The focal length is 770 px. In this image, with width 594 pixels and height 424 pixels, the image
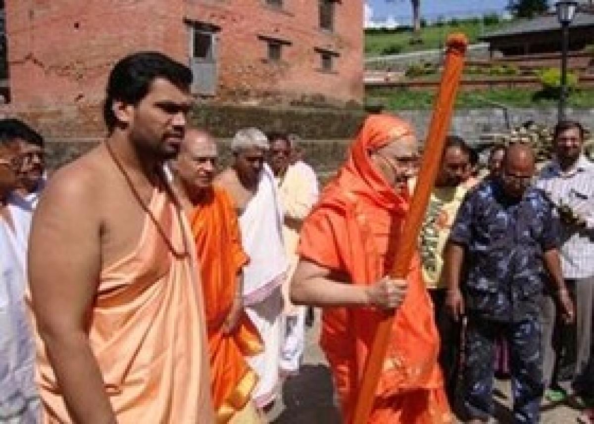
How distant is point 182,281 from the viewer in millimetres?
2174

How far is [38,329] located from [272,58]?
21189 millimetres

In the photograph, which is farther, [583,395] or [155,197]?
[583,395]

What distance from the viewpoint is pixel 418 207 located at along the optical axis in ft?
8.43

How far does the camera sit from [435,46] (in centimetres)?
5497

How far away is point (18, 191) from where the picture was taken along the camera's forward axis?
12.4 feet

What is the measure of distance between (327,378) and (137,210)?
4.20 metres

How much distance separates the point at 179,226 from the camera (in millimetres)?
2215

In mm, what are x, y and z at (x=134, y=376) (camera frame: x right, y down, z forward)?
(-430, 435, 2039)

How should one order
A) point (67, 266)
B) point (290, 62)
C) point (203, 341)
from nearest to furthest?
point (67, 266), point (203, 341), point (290, 62)

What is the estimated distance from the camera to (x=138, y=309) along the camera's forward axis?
2.01 m

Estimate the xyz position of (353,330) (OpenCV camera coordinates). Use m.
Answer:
(0.23, 0.48, 3.13)

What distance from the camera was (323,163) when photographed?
16.4m

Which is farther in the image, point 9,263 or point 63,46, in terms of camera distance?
point 63,46

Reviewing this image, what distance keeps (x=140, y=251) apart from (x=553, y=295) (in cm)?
356

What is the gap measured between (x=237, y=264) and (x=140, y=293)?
1.96 meters

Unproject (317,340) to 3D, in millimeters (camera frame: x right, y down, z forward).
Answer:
(187, 1170, 7031)

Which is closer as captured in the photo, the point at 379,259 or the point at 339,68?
the point at 379,259

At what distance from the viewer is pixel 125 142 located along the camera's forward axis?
207cm

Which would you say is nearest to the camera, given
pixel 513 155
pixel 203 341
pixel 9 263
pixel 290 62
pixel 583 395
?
pixel 203 341

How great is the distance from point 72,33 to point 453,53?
17379 mm

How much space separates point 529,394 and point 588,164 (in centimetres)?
176

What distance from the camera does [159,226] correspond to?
208cm
